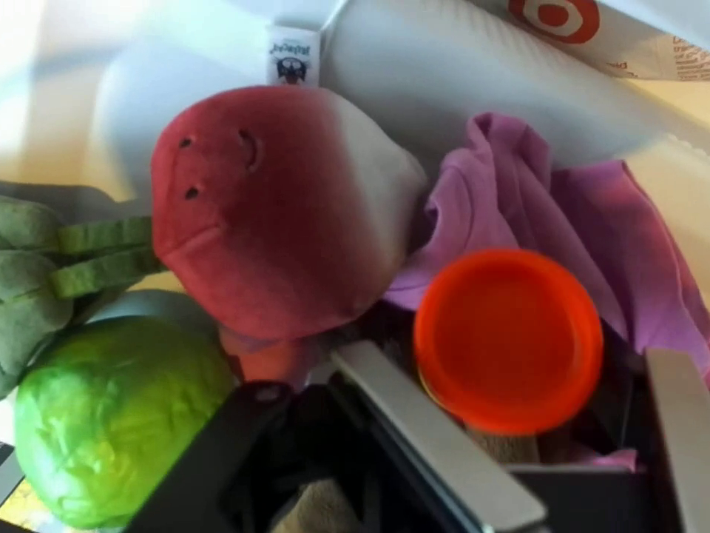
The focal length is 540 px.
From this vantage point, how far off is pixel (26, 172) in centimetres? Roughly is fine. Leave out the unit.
21
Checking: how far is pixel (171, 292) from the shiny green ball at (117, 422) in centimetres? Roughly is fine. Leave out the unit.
6
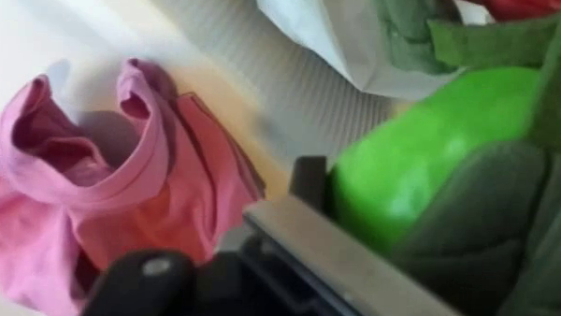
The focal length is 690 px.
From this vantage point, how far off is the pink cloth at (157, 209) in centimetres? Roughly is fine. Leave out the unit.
38
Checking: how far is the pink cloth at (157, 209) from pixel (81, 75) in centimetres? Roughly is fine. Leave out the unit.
9
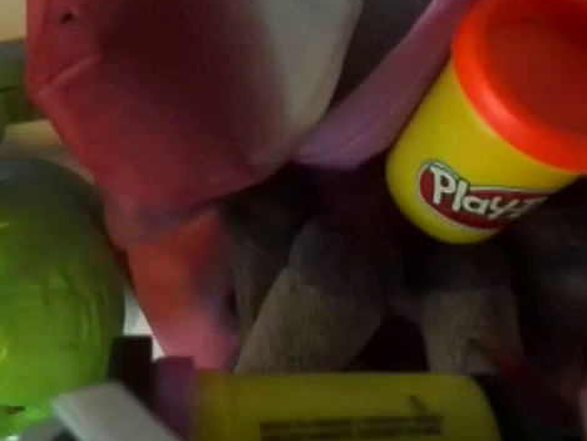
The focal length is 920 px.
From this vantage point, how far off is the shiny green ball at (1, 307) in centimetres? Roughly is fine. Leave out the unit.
25
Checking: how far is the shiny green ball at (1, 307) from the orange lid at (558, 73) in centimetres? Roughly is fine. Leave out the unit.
15
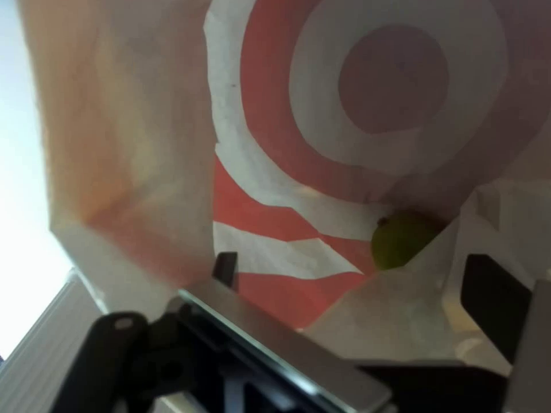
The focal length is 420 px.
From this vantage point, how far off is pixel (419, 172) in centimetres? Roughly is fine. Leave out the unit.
20
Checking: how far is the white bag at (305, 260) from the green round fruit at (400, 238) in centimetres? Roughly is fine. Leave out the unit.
6
